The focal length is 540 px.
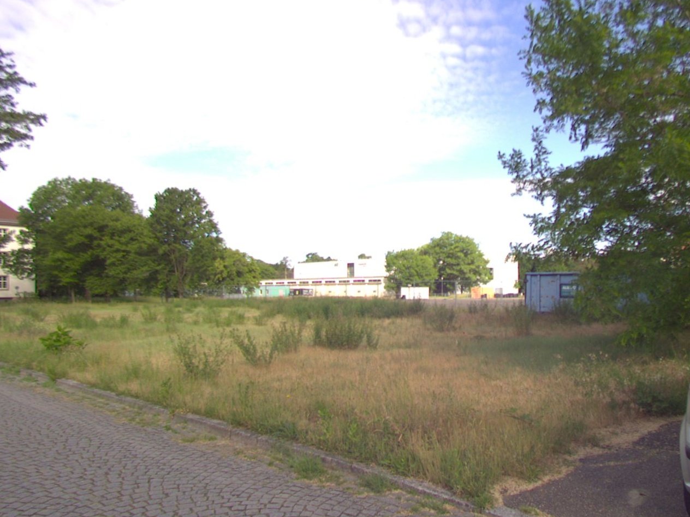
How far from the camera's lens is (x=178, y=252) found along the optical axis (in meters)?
53.3

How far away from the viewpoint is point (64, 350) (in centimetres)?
1204

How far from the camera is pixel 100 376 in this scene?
8.97 m

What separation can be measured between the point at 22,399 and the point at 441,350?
7362 mm

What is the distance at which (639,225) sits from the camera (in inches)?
317

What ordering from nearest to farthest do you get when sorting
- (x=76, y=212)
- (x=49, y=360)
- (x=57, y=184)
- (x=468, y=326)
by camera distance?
1. (x=49, y=360)
2. (x=468, y=326)
3. (x=76, y=212)
4. (x=57, y=184)

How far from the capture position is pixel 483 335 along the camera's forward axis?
553 inches

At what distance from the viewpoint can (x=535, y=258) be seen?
8.60 meters

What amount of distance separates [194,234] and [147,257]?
24.4 ft

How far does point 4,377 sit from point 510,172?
33.8ft

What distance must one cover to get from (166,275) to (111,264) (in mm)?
8125

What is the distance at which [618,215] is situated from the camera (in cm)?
744

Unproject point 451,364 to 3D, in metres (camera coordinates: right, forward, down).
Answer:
(1.90, 9.53, 1.84)

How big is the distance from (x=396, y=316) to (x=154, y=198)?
40.5 metres

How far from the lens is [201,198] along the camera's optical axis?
186 feet

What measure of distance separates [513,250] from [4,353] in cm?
1156

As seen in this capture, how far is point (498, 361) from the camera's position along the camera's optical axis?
9494 mm

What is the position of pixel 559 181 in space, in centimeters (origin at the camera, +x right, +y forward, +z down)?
(459, 1129, -160)

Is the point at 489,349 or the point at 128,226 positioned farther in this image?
the point at 128,226

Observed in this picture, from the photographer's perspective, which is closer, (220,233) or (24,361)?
(24,361)

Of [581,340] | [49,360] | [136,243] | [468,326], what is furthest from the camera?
[136,243]

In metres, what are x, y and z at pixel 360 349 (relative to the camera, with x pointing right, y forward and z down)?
(0.37, 12.47, 2.05)

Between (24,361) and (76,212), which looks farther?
(76,212)
